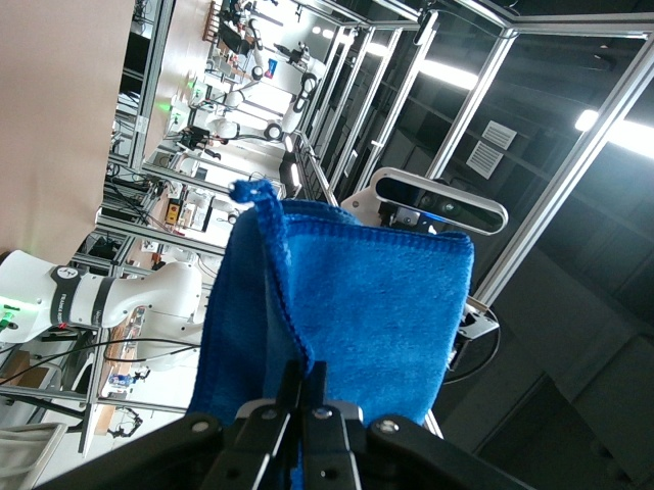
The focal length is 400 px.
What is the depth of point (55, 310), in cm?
85.1
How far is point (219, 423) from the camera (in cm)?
11.6
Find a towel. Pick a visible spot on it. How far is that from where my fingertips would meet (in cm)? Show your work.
Where the fingertips would meet: pixel (305, 398), depth ≈ 16.4 cm
Towel: pixel (358, 307), depth ≈ 18.0 cm
Forward = object depth − fingertip depth = 18.0 − 16.4 = 1.6 cm
Right of the fingertips ≈ 2.3 cm
Down from the fingertips ≈ -3.6 cm
Total distance = √(forward² + right² + down²) = √(1.6² + 2.3² + (-3.6)²) = 4.6 cm
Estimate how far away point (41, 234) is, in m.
0.963
